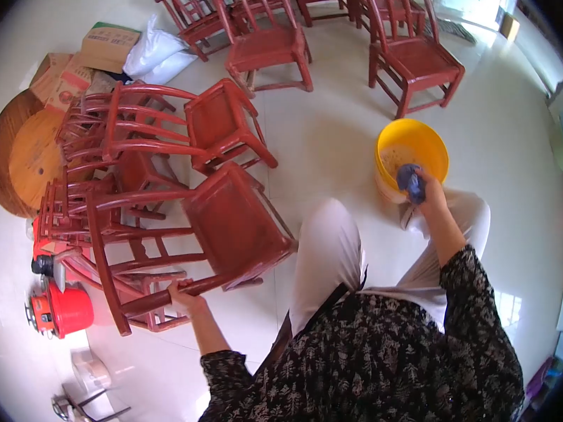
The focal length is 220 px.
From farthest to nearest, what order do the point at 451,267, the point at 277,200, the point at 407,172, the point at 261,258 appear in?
the point at 277,200, the point at 261,258, the point at 407,172, the point at 451,267

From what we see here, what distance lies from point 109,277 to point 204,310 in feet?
0.796

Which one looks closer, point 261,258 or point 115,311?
point 115,311

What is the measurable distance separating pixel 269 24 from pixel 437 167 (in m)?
0.995

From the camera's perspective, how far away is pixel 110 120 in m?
0.511

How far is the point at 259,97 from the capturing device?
1.143 m

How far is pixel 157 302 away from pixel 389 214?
848 mm

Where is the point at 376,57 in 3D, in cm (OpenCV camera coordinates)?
(41.8, -66.1, 69.7)

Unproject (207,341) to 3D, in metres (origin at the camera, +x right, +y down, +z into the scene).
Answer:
(-0.154, 0.279, 0.382)

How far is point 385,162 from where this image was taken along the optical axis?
0.764m

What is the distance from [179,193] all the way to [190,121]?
34.2cm

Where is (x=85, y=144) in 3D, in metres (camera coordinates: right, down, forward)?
(-1.742, -0.608, 1.271)

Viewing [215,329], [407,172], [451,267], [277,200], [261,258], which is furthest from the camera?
[277,200]

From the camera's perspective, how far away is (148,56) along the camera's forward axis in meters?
1.097

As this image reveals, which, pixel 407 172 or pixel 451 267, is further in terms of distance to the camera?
pixel 407 172

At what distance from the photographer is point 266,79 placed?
3.581 feet

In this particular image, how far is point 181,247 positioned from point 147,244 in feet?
1.869

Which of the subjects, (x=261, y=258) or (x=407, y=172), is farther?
(x=261, y=258)

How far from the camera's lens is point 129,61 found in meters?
1.110

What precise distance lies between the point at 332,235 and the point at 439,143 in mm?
531

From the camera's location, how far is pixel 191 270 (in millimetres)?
1099

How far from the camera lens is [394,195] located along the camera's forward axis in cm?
75.6

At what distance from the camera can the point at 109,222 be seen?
3.076 ft
